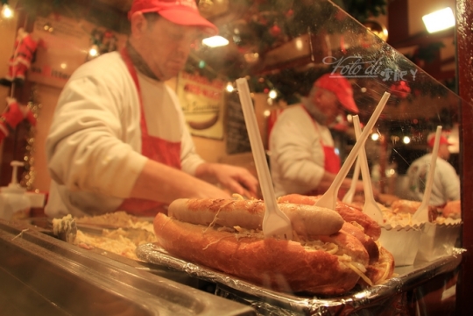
What depth would a depth sensor at the camera report for the man in red cap located at (310, 139)?
1. 1.20 m
2. 2.50 m
2
I wonder if pixel (260, 63) is further away from the camera than pixel (112, 91).
1. No
2. Yes
2
What's the camera depth reading for pixel (95, 4)?
1. 9.38 m
2. 2.12 m
3. 19.69 m
4. 4.46 m
2
Pixel (129, 196) is how far from the camera?
1. 0.60 m
2. 1.11 m
3. 0.33 m
4. 2.04 m
4
Measure the straight-line distance from pixel (112, 91) to the man in red cap located at (310, 139).
1. 2.17 m
2. 1.01 m
3. 0.47 m
2
Estimate the true distance between pixel (129, 196) and pixel (260, 63).
1. 0.84 m
2. 0.58 m
3. 1.21 m
4. 1.74 m
3
